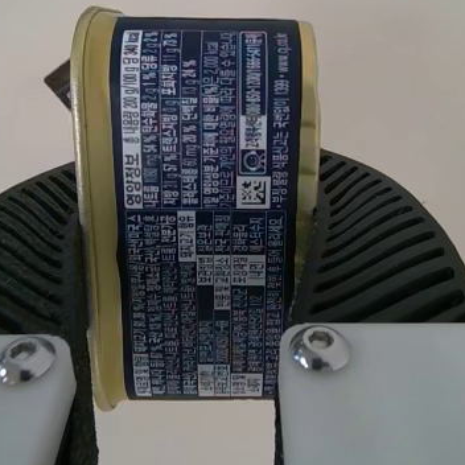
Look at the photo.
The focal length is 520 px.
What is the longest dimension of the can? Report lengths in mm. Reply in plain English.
Looks like 77mm.
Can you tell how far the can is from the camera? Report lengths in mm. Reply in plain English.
About 97mm from the camera.
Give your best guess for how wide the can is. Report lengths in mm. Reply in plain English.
Probably around 45mm.
